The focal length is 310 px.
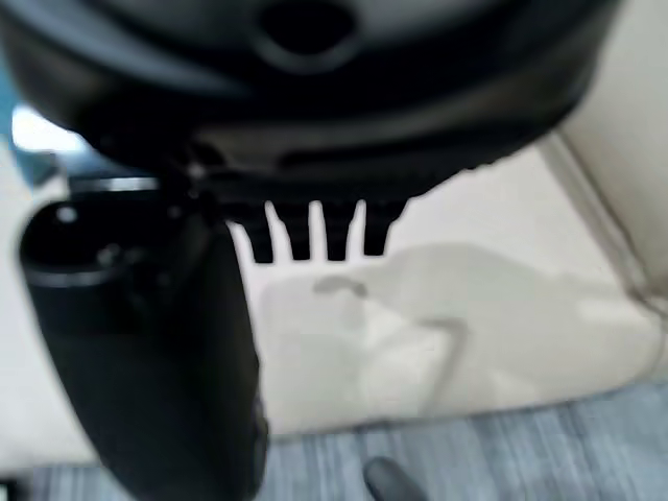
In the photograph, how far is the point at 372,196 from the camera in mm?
73

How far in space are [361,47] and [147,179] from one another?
0.05 metres

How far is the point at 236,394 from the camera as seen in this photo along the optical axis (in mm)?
83

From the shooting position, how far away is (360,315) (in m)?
0.21

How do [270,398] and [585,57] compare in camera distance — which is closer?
[585,57]

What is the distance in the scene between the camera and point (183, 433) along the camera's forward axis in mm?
74

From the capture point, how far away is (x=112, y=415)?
0.221 ft

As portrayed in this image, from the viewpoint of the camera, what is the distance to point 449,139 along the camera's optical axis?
57 mm

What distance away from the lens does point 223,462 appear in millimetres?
86

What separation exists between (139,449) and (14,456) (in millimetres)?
338

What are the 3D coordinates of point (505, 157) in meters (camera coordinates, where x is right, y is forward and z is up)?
(0.035, 0.064, 0.021)

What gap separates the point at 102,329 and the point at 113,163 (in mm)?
31

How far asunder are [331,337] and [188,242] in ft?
0.52

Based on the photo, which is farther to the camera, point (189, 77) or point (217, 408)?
point (217, 408)

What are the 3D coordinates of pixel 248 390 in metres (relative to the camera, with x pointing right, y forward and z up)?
(-0.024, 0.089, -0.037)

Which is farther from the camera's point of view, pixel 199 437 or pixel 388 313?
pixel 388 313

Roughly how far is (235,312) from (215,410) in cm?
2.4

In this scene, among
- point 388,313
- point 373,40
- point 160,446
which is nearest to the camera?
point 373,40

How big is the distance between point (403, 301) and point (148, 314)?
0.18 m

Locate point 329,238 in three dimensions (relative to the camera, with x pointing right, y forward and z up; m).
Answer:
(-0.002, 0.125, 0.009)

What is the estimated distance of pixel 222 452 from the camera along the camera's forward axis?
0.08 m

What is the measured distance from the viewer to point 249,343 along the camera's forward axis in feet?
0.29

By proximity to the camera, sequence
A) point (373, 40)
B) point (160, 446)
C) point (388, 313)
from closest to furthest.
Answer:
point (373, 40), point (160, 446), point (388, 313)
